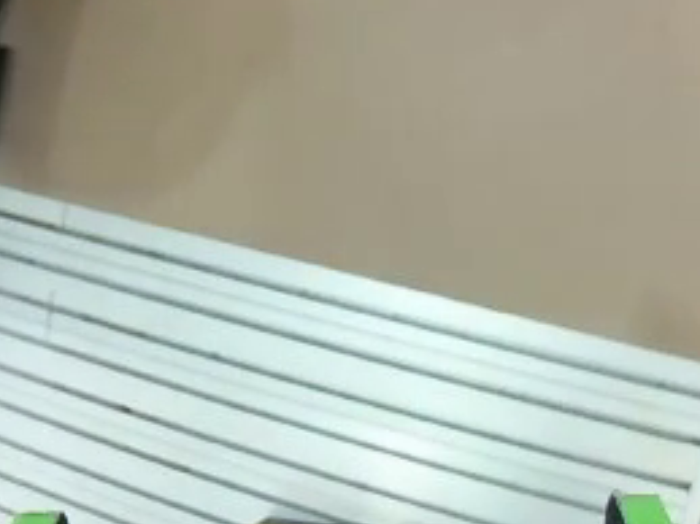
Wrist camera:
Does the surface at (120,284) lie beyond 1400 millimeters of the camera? No.
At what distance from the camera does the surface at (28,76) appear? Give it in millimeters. Maybe 545 millimeters.
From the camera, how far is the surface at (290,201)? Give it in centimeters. Maybe 50.5 centimeters.
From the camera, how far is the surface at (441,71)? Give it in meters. The surface at (441,71) sits about 0.472 meters away.
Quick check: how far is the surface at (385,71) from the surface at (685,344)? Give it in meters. Somewhere around 0.198 meters.
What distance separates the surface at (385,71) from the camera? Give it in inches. The depth is 18.9 inches.
